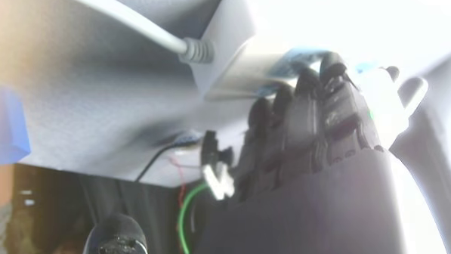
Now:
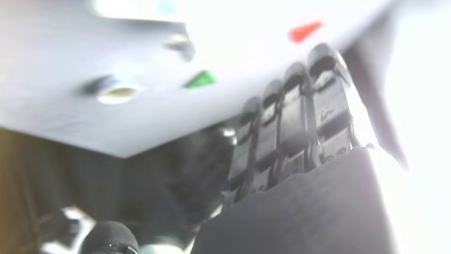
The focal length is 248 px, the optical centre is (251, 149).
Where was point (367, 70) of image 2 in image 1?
[427, 113]
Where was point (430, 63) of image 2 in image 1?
out of view
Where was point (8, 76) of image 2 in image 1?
[103, 138]
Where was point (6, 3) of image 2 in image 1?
[121, 89]
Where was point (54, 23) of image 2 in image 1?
[155, 99]
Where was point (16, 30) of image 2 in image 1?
[123, 107]
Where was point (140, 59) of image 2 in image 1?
[216, 117]
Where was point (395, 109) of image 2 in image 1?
out of view
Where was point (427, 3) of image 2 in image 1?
out of view
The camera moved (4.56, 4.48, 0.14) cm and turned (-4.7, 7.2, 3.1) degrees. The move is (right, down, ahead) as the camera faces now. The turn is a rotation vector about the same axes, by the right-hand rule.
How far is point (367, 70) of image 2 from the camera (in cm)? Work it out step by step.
Match in image 1: (427, 113)
Lens distortion: small
Without the rotation = (427, 113) rotated by (4.7, -7.2, -3.1) degrees = (384, 87)
Shift in x = 384 - 367 = 17 px
Pixels from centre = 384 - 251 = 133 px
Depth = (focal length * move right - pixels from centre * move ahead) / shift = (248 * 4.56 - 133 * 0.14) / 17 = (1130.88 - 18.62) / 17 = 1112.26 / 17 = 65.4 cm
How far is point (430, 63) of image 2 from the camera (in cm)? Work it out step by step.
Match in image 1: out of view, so can't triangulate
Depth ~ 53.1 cm
